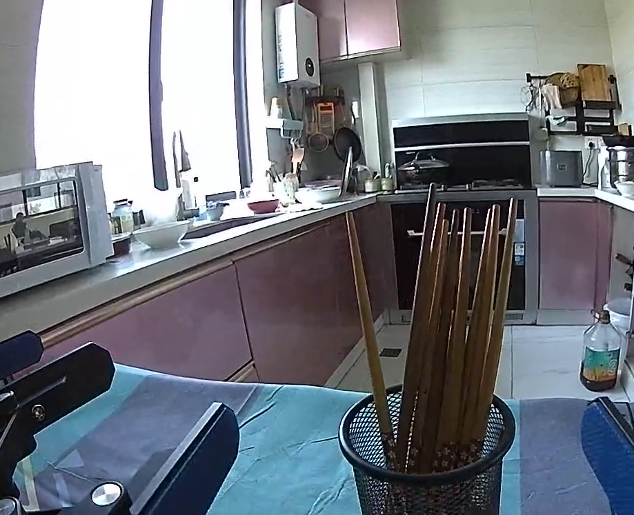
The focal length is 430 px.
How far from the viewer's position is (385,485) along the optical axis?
0.544ft

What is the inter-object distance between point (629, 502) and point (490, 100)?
284.0cm

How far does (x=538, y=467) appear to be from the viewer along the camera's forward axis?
0.25m

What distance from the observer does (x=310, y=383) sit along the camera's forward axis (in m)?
1.58

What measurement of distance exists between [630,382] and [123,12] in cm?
260.0

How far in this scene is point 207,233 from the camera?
160.4 centimetres

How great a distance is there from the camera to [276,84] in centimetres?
242.2

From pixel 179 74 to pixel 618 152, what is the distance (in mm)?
2138

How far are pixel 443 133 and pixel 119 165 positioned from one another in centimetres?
190.8

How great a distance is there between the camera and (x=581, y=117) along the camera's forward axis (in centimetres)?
220.5

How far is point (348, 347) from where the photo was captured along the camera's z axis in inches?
78.46

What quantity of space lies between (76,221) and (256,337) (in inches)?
25.35

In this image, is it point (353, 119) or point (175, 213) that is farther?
point (353, 119)

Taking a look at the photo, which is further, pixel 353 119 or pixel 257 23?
pixel 353 119

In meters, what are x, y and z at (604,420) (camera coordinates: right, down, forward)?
(0.071, 0.041, 0.082)

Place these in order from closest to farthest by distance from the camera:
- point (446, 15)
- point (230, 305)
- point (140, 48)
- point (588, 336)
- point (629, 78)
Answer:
point (230, 305) < point (588, 336) < point (140, 48) < point (629, 78) < point (446, 15)

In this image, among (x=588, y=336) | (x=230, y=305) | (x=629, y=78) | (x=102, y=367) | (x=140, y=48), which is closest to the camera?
(x=102, y=367)

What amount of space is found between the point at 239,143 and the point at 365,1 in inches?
48.60

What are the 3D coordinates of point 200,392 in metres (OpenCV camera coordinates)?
(-0.132, 0.142, 0.434)

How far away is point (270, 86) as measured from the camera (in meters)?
2.36

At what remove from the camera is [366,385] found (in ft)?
5.96

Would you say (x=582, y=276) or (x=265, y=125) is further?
(x=265, y=125)

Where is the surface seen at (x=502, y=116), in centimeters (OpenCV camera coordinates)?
(111.4, -90.7, 235.5)
